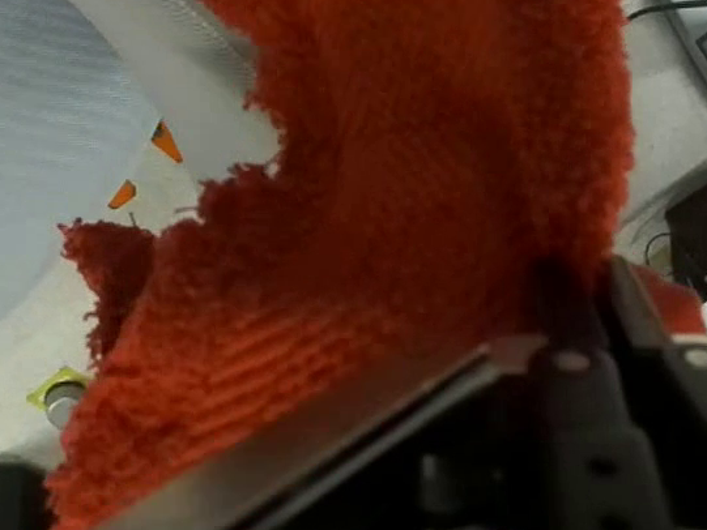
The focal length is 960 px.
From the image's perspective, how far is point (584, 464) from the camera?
0.337ft

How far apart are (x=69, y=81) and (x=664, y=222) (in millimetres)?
1080

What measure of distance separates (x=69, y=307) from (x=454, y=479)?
1.339 meters

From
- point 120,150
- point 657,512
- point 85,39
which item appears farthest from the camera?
point 120,150

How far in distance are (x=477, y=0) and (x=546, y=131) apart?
0.029 meters

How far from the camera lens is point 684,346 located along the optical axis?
5.23 inches

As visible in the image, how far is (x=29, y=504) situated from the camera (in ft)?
4.864

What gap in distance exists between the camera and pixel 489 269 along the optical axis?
16.8 cm

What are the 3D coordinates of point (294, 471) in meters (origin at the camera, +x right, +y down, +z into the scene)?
(-0.006, 0.022, 0.102)

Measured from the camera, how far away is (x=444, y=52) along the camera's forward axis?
0.586 feet

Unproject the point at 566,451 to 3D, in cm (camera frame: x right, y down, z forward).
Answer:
(2.4, 2.1, 10.6)

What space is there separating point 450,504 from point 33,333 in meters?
1.370

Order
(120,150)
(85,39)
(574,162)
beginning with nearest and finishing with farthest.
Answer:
(574,162) → (85,39) → (120,150)

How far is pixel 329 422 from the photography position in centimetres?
11.1

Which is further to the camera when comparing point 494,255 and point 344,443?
point 494,255

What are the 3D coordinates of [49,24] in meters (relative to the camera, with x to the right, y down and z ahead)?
(-0.210, -0.168, 0.676)

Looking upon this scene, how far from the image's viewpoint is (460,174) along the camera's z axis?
17.6cm

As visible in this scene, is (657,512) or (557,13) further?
(557,13)

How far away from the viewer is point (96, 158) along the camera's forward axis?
0.746 meters

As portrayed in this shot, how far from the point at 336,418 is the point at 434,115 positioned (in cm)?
8.4

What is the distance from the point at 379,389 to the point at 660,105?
1.381 meters

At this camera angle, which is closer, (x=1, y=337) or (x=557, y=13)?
(x=557, y=13)

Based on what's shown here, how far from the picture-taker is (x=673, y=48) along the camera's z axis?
1337 millimetres
